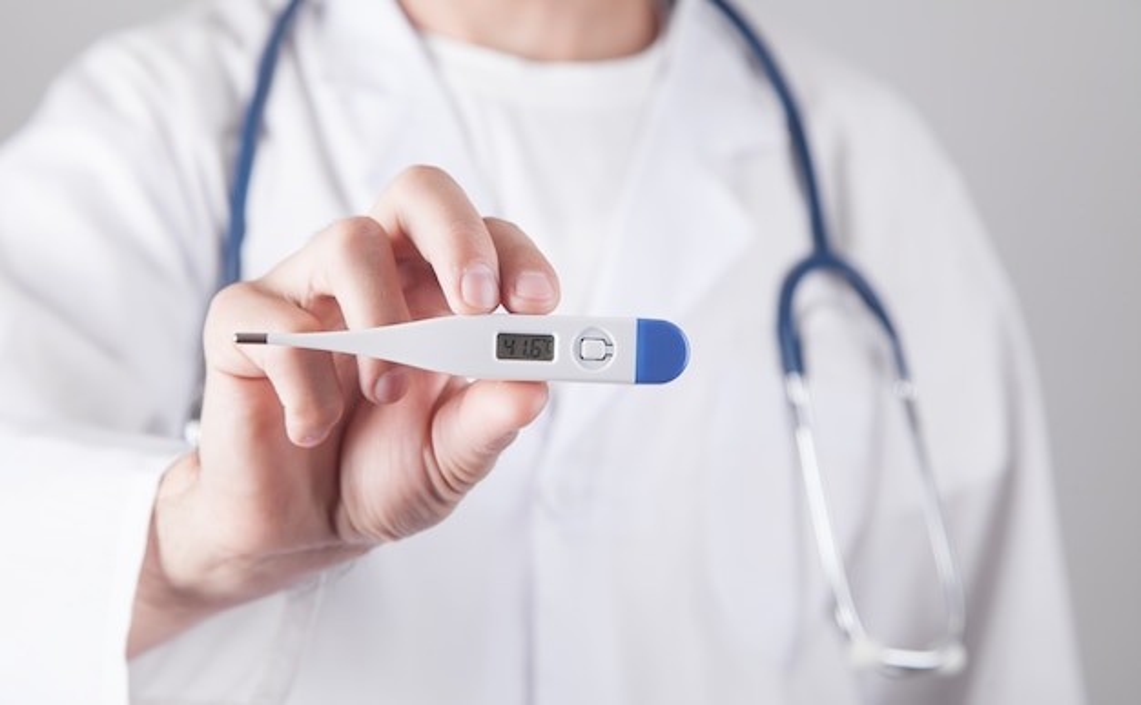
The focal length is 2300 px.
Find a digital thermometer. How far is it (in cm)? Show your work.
Location: (514, 347)
Endpoints: (237, 339), (686, 354)
Size in the image = sqrt((686 - 237)^2 + (354 - 339)^2) = 449 px
Real size ≈ 12.4 cm
Distance from the camera = focal length * real size / size in the image = 2300 * 12.4 / 449 = 63.5 cm
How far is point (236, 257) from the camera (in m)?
0.882
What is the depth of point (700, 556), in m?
0.953
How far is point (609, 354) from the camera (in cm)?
63.4
